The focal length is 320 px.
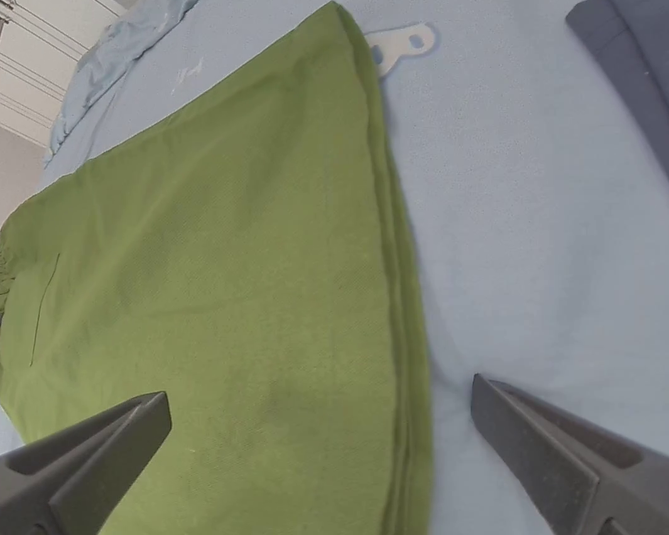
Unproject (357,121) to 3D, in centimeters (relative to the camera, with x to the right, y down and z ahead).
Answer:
(1.0, -5.9, 12.5)

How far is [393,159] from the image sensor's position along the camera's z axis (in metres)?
0.118

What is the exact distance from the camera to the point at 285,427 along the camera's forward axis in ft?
0.334

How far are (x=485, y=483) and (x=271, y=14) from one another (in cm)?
30.8

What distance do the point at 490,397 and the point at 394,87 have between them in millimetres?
121

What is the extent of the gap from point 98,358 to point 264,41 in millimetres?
241

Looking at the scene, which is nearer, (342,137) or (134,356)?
(342,137)

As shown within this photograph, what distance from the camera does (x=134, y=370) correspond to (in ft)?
0.473

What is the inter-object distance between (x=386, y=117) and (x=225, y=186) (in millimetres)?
81

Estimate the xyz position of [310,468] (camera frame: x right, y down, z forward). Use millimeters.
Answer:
(-7, 62, 92)

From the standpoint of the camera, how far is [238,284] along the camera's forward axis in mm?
131

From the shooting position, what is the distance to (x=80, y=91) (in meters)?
0.614

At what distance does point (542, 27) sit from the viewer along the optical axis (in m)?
0.095

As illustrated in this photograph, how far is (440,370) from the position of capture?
0.091 m

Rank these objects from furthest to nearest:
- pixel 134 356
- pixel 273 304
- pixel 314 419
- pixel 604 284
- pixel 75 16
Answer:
1. pixel 75 16
2. pixel 134 356
3. pixel 273 304
4. pixel 314 419
5. pixel 604 284

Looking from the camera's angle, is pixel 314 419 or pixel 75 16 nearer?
pixel 314 419

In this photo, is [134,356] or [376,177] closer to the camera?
[376,177]

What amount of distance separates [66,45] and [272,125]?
1.625 meters

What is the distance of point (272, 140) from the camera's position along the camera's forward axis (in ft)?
0.470

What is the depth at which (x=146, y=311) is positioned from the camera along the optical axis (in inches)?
5.97

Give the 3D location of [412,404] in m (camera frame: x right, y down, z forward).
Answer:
(0.023, 0.040, 0.091)

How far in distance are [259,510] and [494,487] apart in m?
0.072

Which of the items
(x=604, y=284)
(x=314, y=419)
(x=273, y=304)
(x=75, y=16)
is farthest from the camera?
(x=75, y=16)
